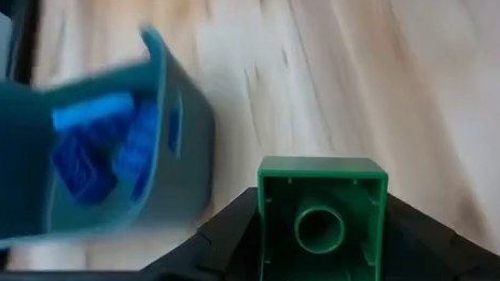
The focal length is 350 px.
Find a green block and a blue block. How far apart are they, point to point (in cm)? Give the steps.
Green block: at (320, 193), depth ≈ 8.9 cm
Blue block: at (112, 103), depth ≈ 29.1 cm
Offset in the image plane ≈ 16.0 cm
Depth offset = 29.1 - 8.9 = 20.2 cm
Total distance = sqrt(offset in the image plane^2 + depth offset^2) = sqrt(16.0^2 + 20.2^2) = 25.8 cm
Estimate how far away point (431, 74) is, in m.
0.241
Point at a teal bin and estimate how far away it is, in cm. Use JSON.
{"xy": [24, 209], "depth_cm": 30.8}
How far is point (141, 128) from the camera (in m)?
0.288
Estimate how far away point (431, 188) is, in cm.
21.8
